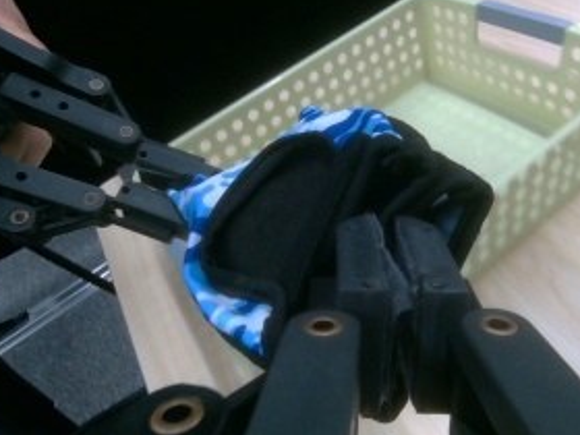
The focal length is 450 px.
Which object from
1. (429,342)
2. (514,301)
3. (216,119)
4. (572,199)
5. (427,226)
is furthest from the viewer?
(216,119)

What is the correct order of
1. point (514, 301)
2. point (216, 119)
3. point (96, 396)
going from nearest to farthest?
point (514, 301) → point (216, 119) → point (96, 396)

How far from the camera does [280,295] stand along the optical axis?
0.093 meters

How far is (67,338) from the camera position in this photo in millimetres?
1290

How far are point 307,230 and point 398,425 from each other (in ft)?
0.635

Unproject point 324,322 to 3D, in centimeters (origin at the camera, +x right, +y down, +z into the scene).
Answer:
(0.5, 1.6, 6.9)

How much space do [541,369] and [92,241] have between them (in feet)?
5.330

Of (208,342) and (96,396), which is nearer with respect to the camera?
(208,342)

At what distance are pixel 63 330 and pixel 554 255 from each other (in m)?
1.341

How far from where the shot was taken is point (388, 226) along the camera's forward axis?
0.314 feet

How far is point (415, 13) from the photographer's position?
39.0 centimetres

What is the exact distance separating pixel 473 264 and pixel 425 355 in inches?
8.31

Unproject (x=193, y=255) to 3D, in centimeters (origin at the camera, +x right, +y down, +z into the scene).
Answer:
(-2.8, 1.1, 13.6)

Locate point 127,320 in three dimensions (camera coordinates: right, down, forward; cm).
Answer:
(-12.6, 8.0, 36.6)

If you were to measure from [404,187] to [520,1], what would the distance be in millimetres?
491

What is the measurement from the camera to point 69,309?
135.9cm

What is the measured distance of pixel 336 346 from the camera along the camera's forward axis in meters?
0.063

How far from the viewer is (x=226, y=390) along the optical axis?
295mm

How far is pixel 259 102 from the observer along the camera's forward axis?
364 millimetres

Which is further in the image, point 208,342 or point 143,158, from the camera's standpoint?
point 208,342

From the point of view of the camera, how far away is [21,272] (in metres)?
1.548

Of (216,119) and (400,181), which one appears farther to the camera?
(216,119)
